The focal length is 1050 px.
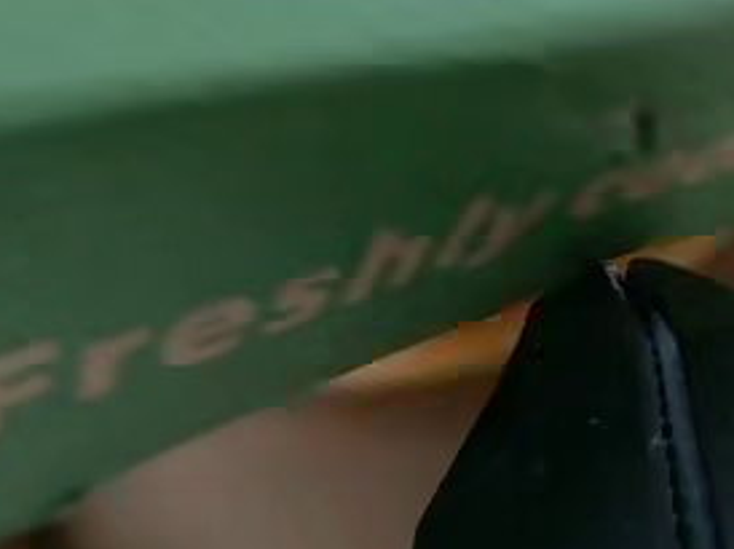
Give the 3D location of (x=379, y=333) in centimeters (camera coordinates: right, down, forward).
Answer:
(0.1, 0.4, 7.7)

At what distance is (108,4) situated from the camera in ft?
0.171

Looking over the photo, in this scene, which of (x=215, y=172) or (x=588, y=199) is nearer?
(x=215, y=172)

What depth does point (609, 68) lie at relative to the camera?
0.205ft

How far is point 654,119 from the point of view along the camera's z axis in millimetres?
71

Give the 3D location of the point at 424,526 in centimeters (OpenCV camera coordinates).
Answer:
(0.4, 1.7, 7.1)

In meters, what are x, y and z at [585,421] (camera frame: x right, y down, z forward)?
(0.014, 0.010, 0.069)

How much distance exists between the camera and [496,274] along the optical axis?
0.079 meters

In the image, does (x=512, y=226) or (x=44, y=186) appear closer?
(x=44, y=186)

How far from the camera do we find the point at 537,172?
0.069 metres

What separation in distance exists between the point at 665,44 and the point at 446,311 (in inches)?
1.07

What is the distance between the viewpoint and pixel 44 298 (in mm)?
57

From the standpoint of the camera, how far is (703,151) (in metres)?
0.079

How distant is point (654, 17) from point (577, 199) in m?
0.017

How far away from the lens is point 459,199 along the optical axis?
6.7 centimetres

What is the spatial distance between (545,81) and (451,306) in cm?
2.4

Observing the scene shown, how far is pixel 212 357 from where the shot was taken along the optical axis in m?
0.070
